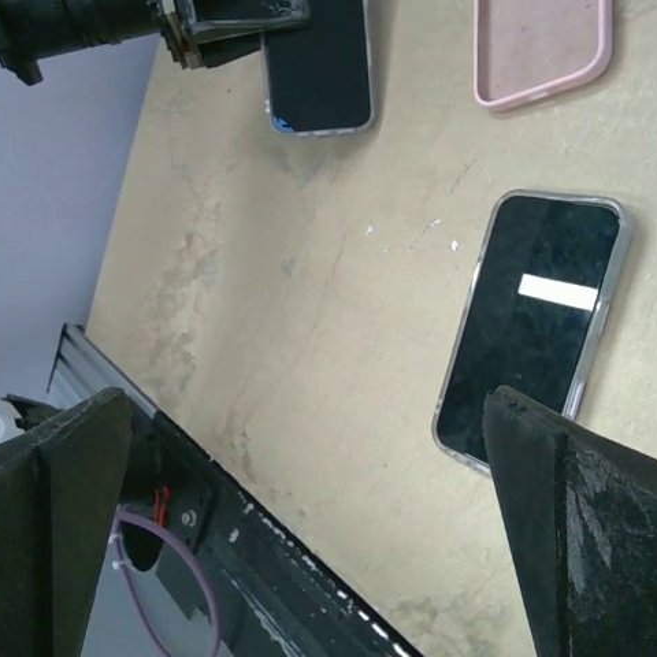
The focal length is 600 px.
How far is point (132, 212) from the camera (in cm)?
67.9
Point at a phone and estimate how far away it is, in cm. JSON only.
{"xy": [557, 238], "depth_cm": 30.1}
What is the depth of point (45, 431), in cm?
11.1
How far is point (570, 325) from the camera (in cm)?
29.2
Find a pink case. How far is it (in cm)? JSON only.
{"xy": [542, 48], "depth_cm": 32.6}
